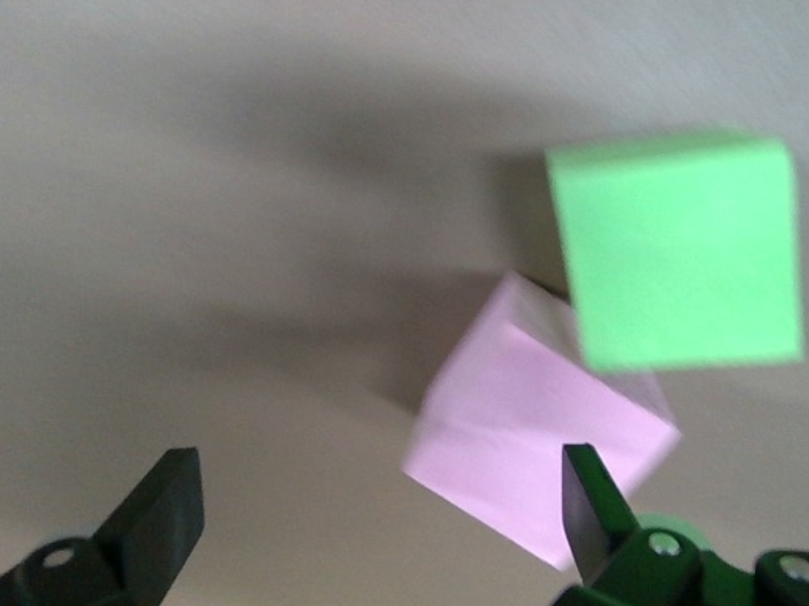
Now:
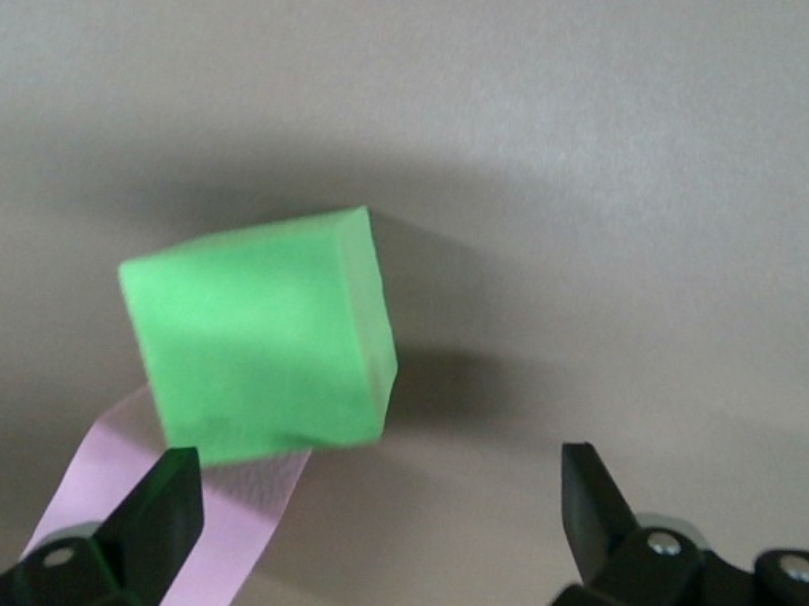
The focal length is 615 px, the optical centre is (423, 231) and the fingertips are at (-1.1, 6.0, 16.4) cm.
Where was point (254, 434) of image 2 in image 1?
[677, 342]
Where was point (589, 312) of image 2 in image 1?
out of view
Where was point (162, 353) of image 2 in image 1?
[591, 258]
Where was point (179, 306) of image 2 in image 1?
[612, 213]
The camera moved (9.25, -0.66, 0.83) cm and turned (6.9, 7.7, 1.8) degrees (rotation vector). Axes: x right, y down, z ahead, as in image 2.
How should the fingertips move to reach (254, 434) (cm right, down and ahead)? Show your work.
In image 1: (677, 342)
Lens distortion: small
Corrected for the turn = (677, 342) rotated by (-6.9, -7.7, -1.8) degrees = (595, 407)
Disparity in x = 595 − 254 = 341 px
Pixels from centre = 595 − 423 = 172 px
Depth = (focal length × move right − pixels from centre × move ahead) / disparity = (615 × 9.25 − 172 × 0.83) / 341 = (5688.75 − 142.76) / 341 = 5545.99 / 341 = 16.3 cm
Right of the camera = (x − centre x) × depth / focal length = (254 − 423) × 16.3 / 615 = -4.5 cm
Down from the camera = (y − centre y) × depth / focal length = (434 − 231) × 16.3 / 615 = 5.4 cm
From the fingertips = (right, down, depth) − fingertips = (-4.5, 5.4, 16.3) − (-1.1, 6.0, 16.4) = (-3.4, -0.6, -0.1) cm
If I closed now, would that point be between the fingertips? maybe
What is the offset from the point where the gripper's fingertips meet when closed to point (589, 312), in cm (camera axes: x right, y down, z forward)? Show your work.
In image 1: out of view, so can't triangulate
Estimated depth ≈ 21.3 cm
Right of the camera = (x − centre x) × depth / focal length = (589 − 423) × 21.3 / 615 = 5.7 cm
Down from the camera = (y − centre y) × depth / focal length = (312 − 231) × 21.3 / 615 = 2.8 cm
From the fingertips = (right, down, depth) − fingertips = (5.7, 2.8, 21.3) − (-1.1, 6.0, 16.4) = (6.8, -3.2, 4.9) cm
If I closed now, would that point be between the fingertips? no
